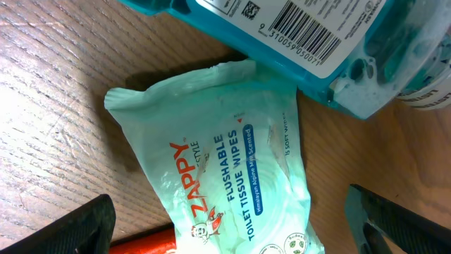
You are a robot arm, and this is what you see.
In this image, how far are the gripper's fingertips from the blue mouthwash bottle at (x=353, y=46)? 0.079 m
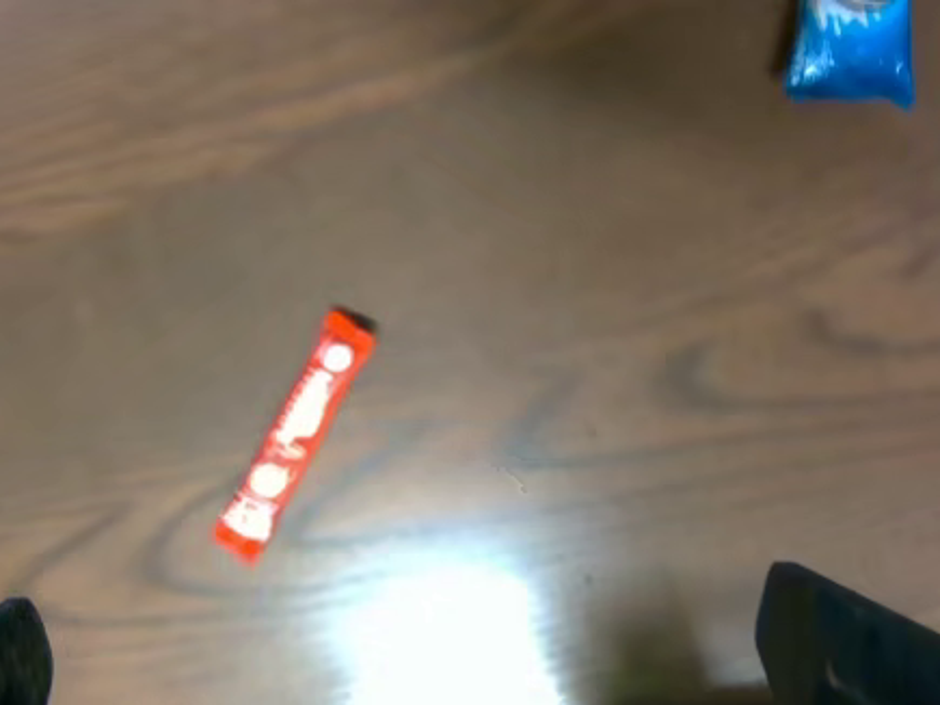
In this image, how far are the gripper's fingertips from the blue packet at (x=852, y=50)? 0.378 m
